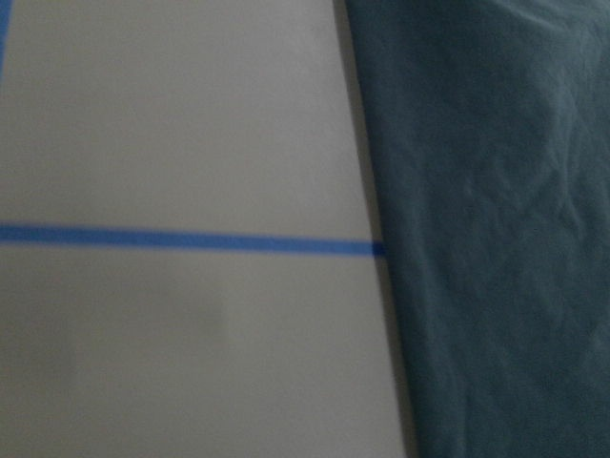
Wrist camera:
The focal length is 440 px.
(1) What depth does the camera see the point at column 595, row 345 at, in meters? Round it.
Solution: 0.31
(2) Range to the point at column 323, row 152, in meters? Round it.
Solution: 0.28
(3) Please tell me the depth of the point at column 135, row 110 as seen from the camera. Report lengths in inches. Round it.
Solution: 10
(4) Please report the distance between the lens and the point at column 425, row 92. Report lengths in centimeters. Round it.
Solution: 31
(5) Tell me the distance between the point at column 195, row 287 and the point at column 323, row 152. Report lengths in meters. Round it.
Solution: 0.11
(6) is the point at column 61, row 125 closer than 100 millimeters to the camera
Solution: no
